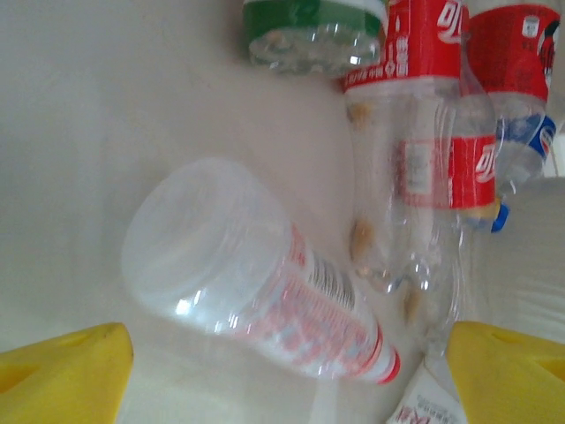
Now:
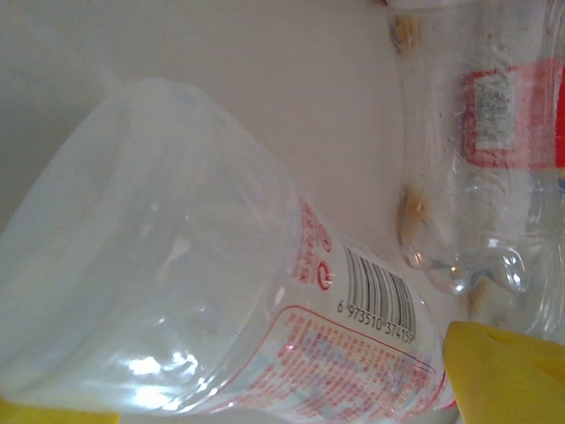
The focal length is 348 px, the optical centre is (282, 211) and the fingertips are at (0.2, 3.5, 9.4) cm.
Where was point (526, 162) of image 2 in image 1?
[432, 204]
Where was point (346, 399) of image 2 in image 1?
[314, 337]
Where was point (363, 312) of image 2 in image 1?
[322, 286]
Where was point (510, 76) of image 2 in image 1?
[426, 145]
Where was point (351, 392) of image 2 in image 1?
[317, 333]
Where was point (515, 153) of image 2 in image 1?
[427, 197]
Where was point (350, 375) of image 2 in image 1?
[315, 321]
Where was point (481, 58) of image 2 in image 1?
[408, 132]
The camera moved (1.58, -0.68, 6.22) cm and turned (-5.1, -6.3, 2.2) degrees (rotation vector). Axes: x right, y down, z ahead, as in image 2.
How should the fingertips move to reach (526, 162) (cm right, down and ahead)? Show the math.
Same point in image 1: (432, 204)
Lens distortion: small
Without the rotation = (432, 204) rotated by (5.1, 6.3, -2.2) degrees = (480, 165)
Disparity in x = 480 - 526 = -46 px
Pixels from centre = 480 - 282 = 198 px
Depth = (focal length × move right - pixels from centre × move ahead) / disparity = (348 × 1.58 - 198 × 6.22) / (-46) = (549.84 - 1231.56) / (-46) = -681.72 / (-46) = 14.8 cm
Right of the camera = (x - centre x) × depth / focal length = (526 - 282) × 14.8 / 348 = 10.4 cm
Down from the camera = (y - centre y) × depth / focal length = (162 - 211) × 14.8 / 348 = -2.1 cm
Offset = (right, down, depth) - fingertips = (10.4, -2.1, 14.8) - (0.2, 3.5, 9.4) = (10.2, -5.6, 5.4) cm
Would the fingertips close on that exact spot? no
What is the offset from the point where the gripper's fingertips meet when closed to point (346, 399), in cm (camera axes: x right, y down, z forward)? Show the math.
Same point in image 1: (314, 337)
Lens distortion: small
Without the rotation = (314, 337) rotated by (5.1, 6.3, -2.2) degrees = (356, 303)
Disparity in y = 303 - 399 = -96 px
Pixels from centre = 303 - 211 = 92 px
Depth = (focal length × move down - pixels from centre × move ahead) / disparity = (348 × (-0.68) - 92 × 6.22) / (-96) = (-236.64 - 572.24) / (-96) = -808.88 / (-96) = 8.4 cm
Right of the camera = (x - centre x) × depth / focal length = (346 - 282) × 8.4 / 348 = 1.5 cm
Down from the camera = (y - centre y) × depth / focal length = (399 - 211) × 8.4 / 348 = 4.5 cm
Offset = (right, down, depth) - fingertips = (1.5, 4.5, 8.4) - (0.2, 3.5, 9.4) = (1.3, 1.0, -1.0) cm
Would the fingertips close on that exact spot? yes
